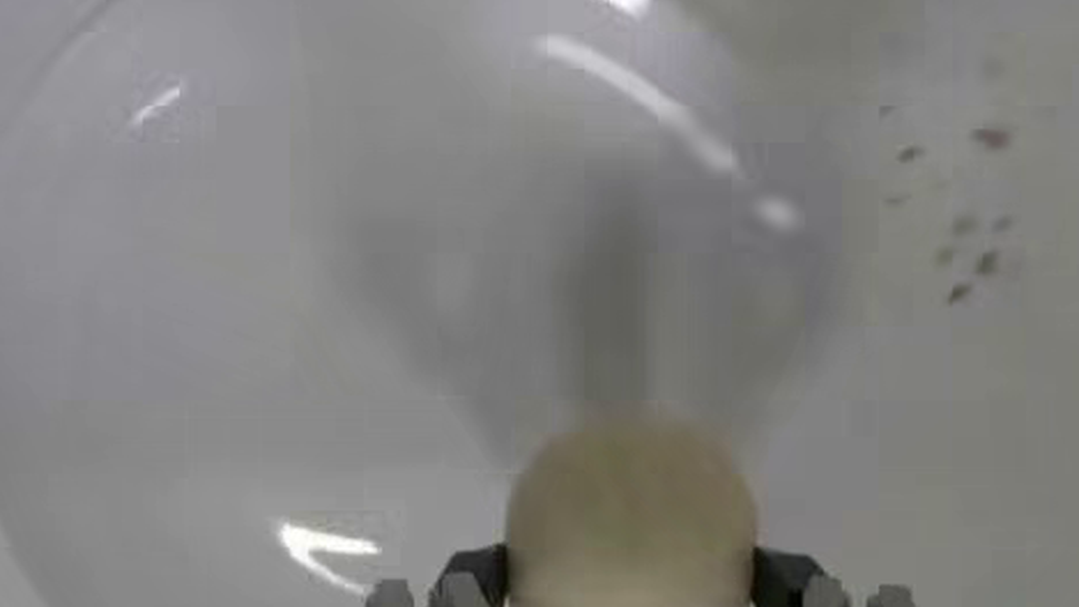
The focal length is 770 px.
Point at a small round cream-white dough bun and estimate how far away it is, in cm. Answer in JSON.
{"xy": [633, 516], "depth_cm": 22.2}
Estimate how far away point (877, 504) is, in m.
0.33
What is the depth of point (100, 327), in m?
0.27
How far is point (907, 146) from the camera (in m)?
0.33
